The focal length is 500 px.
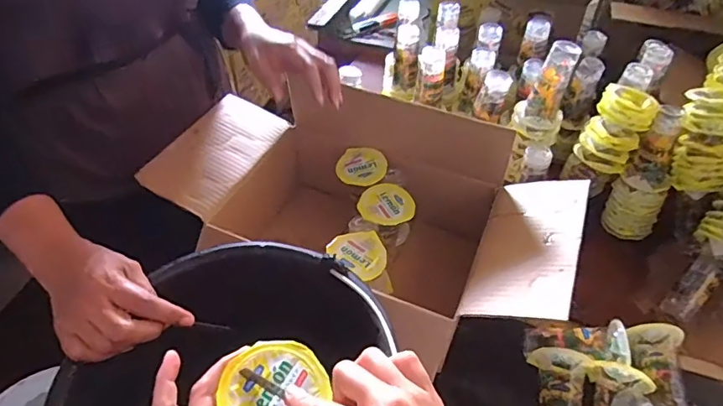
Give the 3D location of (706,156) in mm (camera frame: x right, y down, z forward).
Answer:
(500, -67, 726)

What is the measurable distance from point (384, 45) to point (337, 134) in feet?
1.677

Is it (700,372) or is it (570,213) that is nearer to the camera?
(570,213)

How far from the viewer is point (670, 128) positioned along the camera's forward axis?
732mm

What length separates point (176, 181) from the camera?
67.4 cm

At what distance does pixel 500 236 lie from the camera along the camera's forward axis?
626 millimetres

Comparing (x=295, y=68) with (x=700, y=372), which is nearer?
(x=295, y=68)

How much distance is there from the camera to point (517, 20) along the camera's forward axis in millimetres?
1105

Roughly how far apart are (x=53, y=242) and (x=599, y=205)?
2.571 ft

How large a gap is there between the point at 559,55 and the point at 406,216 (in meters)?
0.317

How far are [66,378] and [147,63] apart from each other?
16.51 inches

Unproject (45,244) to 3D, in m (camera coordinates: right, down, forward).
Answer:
(-0.288, 0.038, 0.457)

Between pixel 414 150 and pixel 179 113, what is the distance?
1.125 feet

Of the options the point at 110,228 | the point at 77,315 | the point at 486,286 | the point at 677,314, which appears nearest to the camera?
the point at 77,315

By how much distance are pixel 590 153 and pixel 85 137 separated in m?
0.700

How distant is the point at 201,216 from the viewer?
0.652 meters

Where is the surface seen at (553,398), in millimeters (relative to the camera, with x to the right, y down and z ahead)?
(222, 226, 579)

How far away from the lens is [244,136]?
75.4 centimetres

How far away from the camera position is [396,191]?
2.320ft

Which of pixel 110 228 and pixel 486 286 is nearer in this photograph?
pixel 486 286

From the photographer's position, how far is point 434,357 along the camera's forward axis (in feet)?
1.850

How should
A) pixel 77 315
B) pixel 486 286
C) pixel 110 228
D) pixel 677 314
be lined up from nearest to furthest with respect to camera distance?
pixel 77 315, pixel 486 286, pixel 110 228, pixel 677 314

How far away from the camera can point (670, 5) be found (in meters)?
1.070
